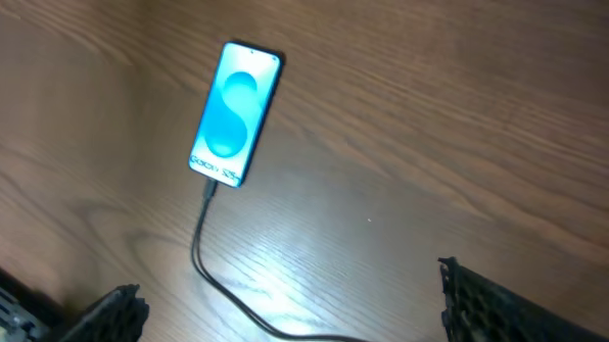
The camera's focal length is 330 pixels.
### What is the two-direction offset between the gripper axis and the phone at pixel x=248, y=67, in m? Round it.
Move 0.04 meters to the left and 0.03 meters up.

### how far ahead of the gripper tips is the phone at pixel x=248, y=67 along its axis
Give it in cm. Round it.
32 centimeters along the approach axis.

